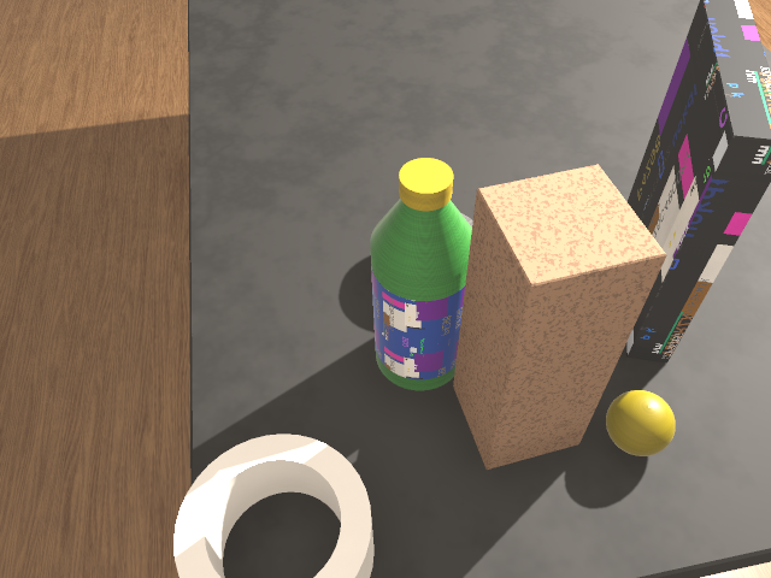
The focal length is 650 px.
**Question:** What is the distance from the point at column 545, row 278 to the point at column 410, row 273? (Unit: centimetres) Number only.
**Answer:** 11

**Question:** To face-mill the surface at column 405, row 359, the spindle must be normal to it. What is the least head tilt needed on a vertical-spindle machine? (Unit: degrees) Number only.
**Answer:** 90

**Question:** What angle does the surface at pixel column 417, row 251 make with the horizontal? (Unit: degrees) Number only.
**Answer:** 60

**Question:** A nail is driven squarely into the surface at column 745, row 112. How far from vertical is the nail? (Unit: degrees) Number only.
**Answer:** 0

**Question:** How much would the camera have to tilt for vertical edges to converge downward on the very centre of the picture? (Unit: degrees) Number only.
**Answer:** 40

